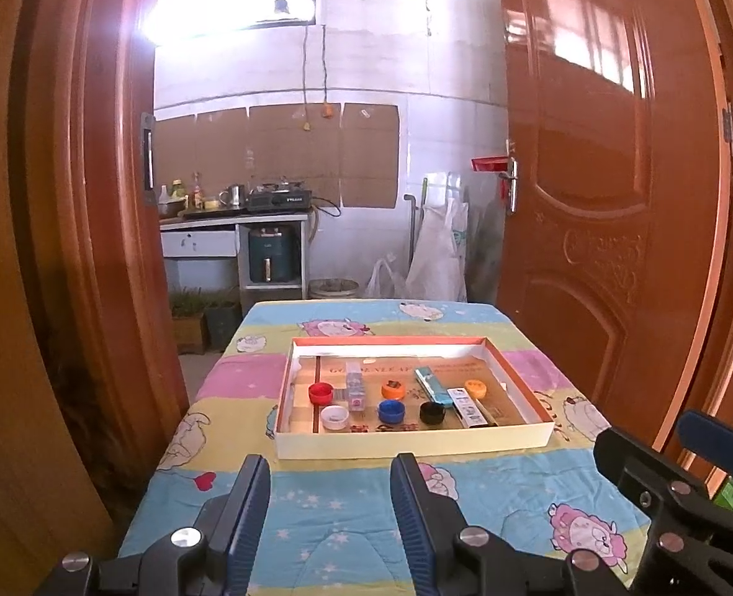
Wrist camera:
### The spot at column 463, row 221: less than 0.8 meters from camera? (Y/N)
N

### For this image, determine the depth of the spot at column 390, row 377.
0.494 meters

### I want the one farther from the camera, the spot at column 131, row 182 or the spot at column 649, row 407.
the spot at column 649, row 407

